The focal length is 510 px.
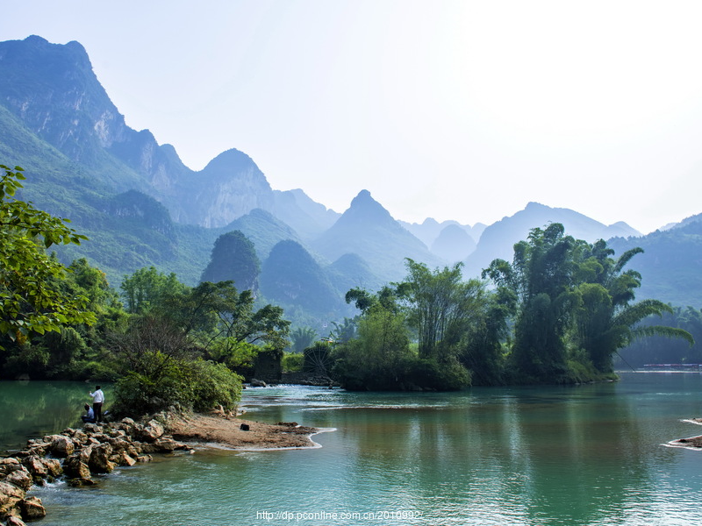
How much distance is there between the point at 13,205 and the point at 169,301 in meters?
52.4

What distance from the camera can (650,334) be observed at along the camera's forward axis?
5814 cm

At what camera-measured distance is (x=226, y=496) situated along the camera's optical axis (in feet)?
33.5

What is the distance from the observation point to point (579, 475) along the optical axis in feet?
40.2

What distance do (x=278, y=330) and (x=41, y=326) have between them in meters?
56.3

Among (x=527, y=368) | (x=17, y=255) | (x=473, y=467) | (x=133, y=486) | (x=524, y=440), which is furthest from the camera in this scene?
(x=527, y=368)

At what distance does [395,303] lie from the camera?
56397 millimetres

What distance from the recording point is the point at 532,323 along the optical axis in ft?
178

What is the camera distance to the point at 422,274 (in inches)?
2016

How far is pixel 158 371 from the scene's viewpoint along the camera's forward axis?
19526mm

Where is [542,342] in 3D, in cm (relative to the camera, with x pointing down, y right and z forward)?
(828, 1994, 5387)

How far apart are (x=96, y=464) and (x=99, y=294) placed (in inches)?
1852

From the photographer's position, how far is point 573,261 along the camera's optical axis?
58.2 m

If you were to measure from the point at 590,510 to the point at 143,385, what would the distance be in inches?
608

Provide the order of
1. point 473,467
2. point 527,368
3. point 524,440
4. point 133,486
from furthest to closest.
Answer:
point 527,368, point 524,440, point 473,467, point 133,486

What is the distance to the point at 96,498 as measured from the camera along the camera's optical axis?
9.72 metres

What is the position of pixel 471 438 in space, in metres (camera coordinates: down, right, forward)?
(6.11, 4.18, 17.87)

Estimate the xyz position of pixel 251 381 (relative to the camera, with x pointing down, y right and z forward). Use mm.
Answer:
(12853, -10774, 54875)

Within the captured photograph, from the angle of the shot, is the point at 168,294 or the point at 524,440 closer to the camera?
the point at 524,440

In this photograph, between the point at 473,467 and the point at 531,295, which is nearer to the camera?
the point at 473,467

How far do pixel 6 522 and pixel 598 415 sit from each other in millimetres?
24701

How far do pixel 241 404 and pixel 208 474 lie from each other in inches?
814
